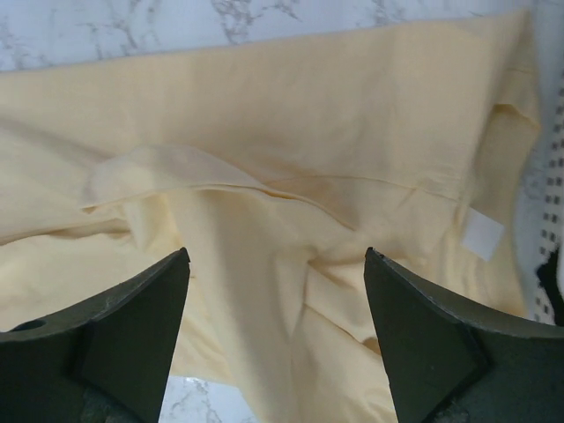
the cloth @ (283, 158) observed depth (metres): 0.25
